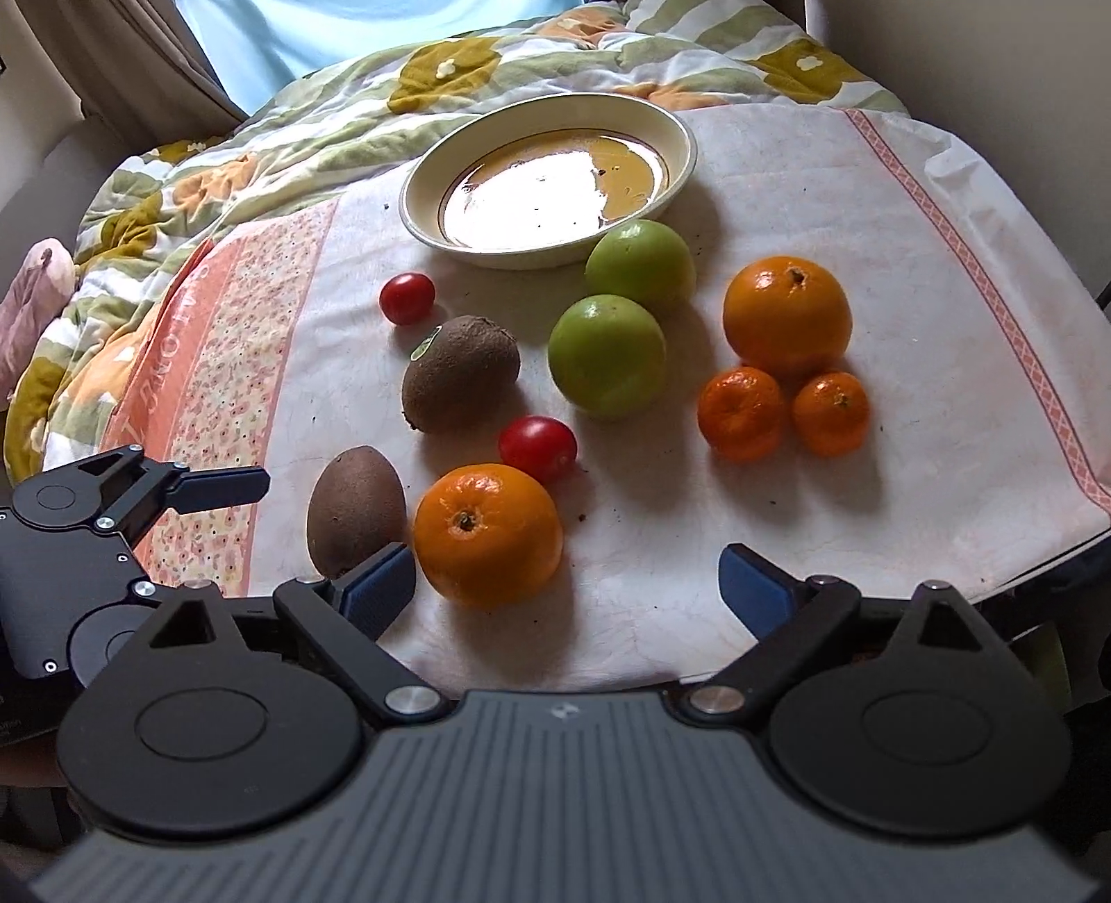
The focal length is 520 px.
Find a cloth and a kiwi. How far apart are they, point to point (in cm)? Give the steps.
Cloth: pixel (341, 126), depth ~ 86.7 cm
Kiwi: pixel (464, 368), depth ~ 23.1 cm
Difference across the image ~ 71.9 cm
Depth difference = 86.7 - 23.1 = 63.6 cm
Distance = sqrt(difference across the image**2 + depth difference**2) = sqrt(71.9**2 + 63.6**2) = 96.0 cm
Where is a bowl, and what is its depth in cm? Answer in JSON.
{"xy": [480, 199], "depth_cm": 34.4}
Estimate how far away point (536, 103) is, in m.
0.359
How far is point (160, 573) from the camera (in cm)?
25.3
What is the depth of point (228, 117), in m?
1.158
